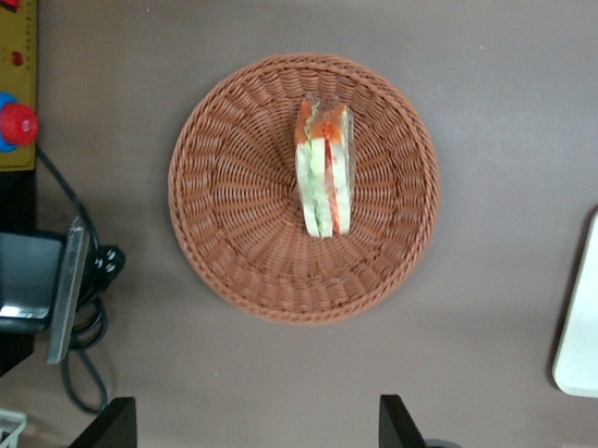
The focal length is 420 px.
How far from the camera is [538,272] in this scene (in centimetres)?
52.1

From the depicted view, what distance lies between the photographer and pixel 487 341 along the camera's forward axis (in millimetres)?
536

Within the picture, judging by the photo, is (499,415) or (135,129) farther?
(499,415)

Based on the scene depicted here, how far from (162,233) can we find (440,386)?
1.337 feet

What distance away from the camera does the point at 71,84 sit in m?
0.49

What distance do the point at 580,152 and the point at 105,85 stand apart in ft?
1.85

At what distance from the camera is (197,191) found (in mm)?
484

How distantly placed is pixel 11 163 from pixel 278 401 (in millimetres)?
412

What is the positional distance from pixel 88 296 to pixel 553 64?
0.61 m

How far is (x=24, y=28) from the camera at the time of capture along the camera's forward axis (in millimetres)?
445

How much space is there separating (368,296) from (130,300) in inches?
11.52

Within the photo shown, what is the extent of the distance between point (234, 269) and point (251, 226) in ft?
0.17

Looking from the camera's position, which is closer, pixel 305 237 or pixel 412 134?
pixel 412 134

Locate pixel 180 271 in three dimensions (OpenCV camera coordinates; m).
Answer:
(-0.145, 0.058, 0.522)

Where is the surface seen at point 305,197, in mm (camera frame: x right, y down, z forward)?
(7, -27, 431)

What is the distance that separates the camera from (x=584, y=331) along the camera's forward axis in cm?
52.9

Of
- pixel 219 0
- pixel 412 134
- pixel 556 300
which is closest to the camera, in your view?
pixel 412 134

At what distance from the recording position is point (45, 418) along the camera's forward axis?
1.819 ft

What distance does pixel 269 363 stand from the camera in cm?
54.1

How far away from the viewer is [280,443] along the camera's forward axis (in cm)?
56.0

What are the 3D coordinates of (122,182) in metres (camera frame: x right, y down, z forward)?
(-0.206, -0.049, 0.504)

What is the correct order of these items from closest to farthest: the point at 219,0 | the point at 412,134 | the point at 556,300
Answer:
the point at 412,134 → the point at 219,0 → the point at 556,300
